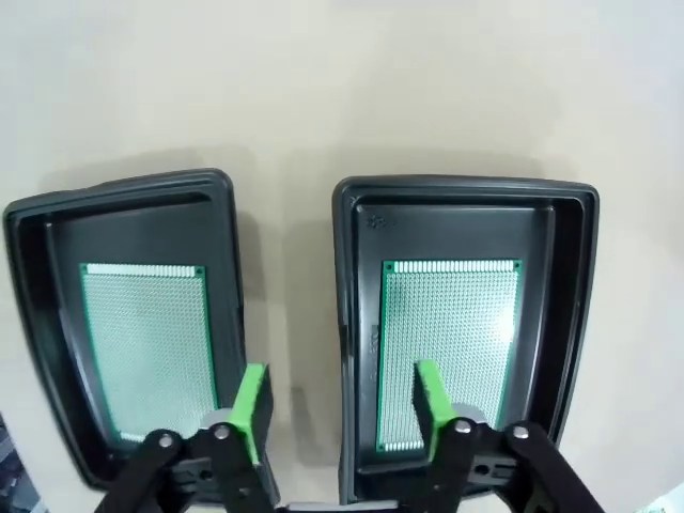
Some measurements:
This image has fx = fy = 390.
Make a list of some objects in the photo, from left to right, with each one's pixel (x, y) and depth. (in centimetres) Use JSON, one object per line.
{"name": "green perforated circuit board", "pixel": [149, 328], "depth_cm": 19.7}
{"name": "black plastic tray", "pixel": [183, 217], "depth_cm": 18.3}
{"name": "green perforated circuit board", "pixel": [462, 316], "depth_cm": 20.3}
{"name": "black plastic tray", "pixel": [552, 227], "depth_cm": 19.4}

